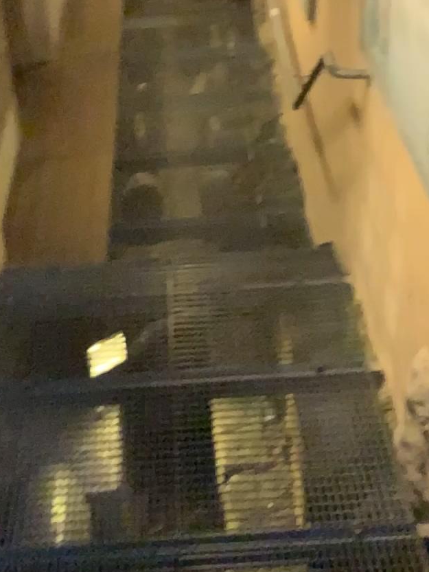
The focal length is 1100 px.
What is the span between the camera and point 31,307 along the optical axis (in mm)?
4932

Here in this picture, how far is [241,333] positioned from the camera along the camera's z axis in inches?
186

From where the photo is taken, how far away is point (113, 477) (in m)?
4.02

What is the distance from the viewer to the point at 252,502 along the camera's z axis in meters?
3.87

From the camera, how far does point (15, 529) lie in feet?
12.6

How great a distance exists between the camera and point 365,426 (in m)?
4.20

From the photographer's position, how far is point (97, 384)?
4468 mm

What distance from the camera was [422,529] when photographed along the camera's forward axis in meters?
3.74
